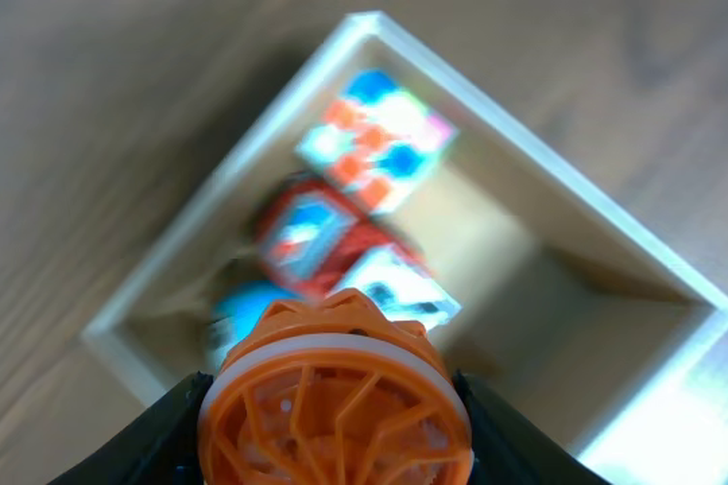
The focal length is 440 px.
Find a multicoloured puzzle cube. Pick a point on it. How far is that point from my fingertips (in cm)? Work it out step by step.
Where the fingertips would meet: at (322, 398), depth ≈ 9.5 cm
Multicoloured puzzle cube: at (375, 146), depth ≈ 22.2 cm
Forward = object depth − fingertip depth = 22.2 − 9.5 = 12.7 cm
Right of the fingertips ≈ 2.5 cm
Down from the fingertips ≈ -8.3 cm
Total distance = √(forward² + right² + down²) = √(12.7² + 2.5² + (-8.3)²) = 15.4 cm
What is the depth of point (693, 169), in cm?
25.7
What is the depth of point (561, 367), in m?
0.250
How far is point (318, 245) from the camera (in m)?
0.222
